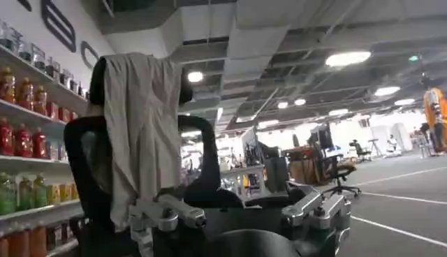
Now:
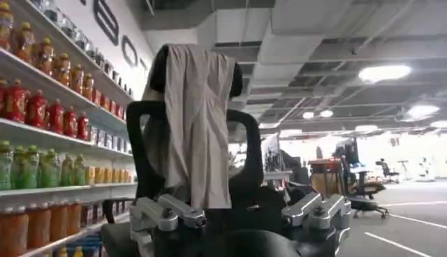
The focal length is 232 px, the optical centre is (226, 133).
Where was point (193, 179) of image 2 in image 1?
[142, 193]
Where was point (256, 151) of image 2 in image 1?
[212, 156]
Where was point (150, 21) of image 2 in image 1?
[110, 24]
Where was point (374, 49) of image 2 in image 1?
[337, 36]
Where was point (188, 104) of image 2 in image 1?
[132, 117]
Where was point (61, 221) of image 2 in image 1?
[22, 247]
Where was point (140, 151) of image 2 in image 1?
[84, 171]
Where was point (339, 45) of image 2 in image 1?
[304, 34]
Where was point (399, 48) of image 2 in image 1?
[360, 34]
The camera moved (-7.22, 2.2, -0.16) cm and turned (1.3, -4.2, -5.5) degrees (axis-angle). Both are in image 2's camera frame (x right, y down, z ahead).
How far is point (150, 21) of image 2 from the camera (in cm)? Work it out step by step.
In image 1: (110, 24)
Lens distortion: small
Corrected for the turn = (110, 24) rotated by (-1.3, 4.2, 5.5) degrees = (142, 24)
Shift in x = 142 - 150 = -8 px, too small to triangulate
Depth ≈ 179.6 cm
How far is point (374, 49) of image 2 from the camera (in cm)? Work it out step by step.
In image 1: (337, 36)
Lens distortion: small
Corrected for the turn = (337, 36) rotated by (-1.3, 4.2, 5.5) degrees = (367, 51)
Shift in x = 367 - 374 = -7 px, too small to triangulate
Depth ≈ 220.1 cm
